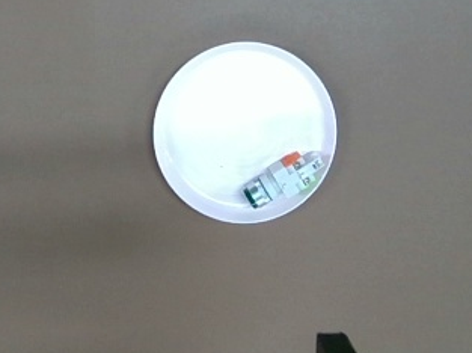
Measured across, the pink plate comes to nineteen centimetres.
